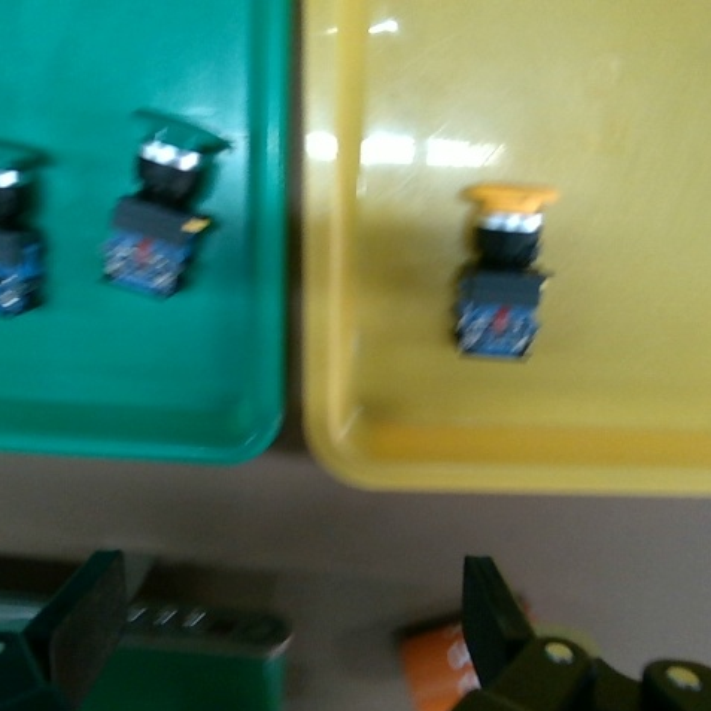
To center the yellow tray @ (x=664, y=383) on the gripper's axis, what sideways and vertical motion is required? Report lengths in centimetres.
18.3 centimetres to the right; 3.1 centimetres up
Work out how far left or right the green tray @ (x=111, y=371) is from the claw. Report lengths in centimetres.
10.8 centimetres to the left
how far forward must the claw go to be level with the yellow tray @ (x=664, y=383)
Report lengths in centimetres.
14.0 centimetres
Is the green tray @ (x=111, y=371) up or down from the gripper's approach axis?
up
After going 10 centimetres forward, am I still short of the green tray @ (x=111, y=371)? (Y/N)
Y
